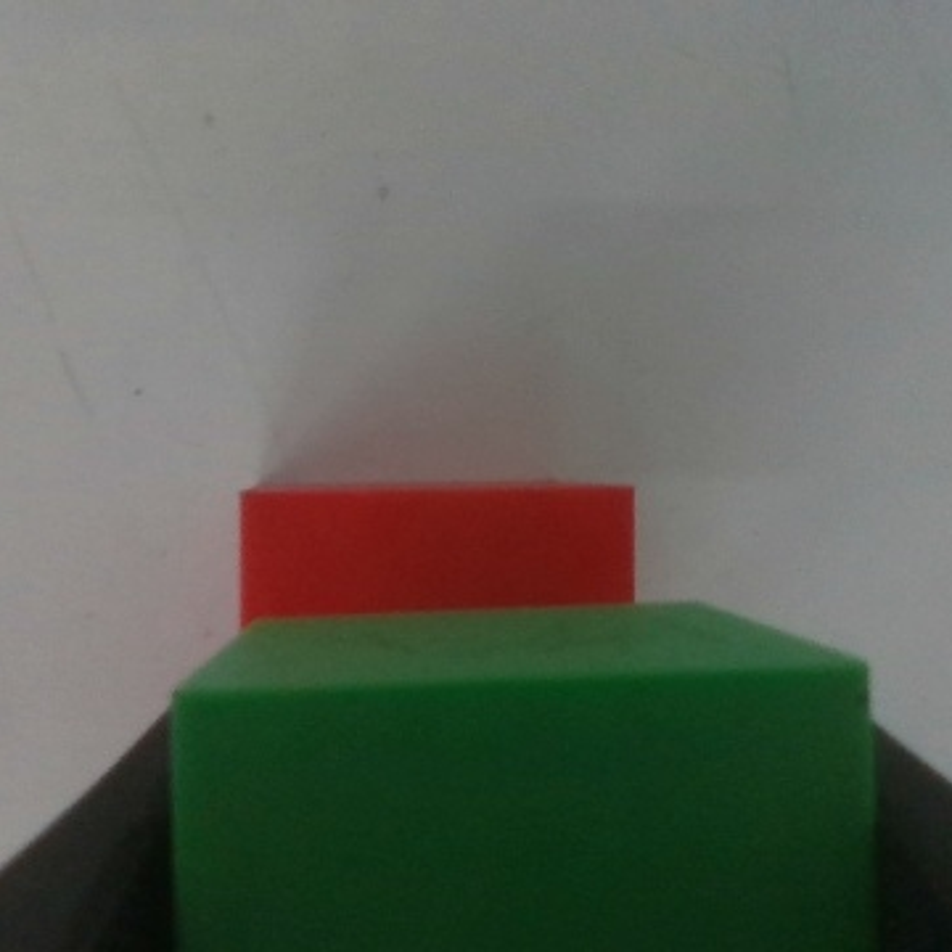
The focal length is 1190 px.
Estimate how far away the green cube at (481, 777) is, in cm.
9.5
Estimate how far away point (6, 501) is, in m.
0.19
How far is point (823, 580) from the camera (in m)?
0.20
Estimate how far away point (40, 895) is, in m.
0.08
